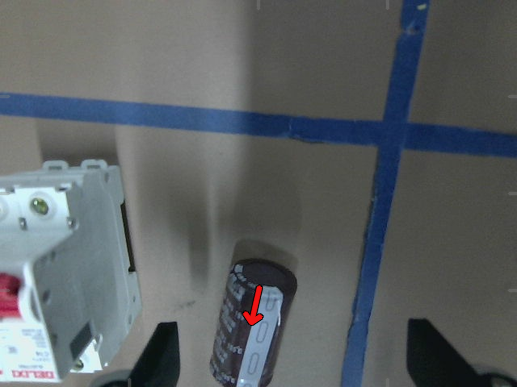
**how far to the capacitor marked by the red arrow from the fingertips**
1.8 cm

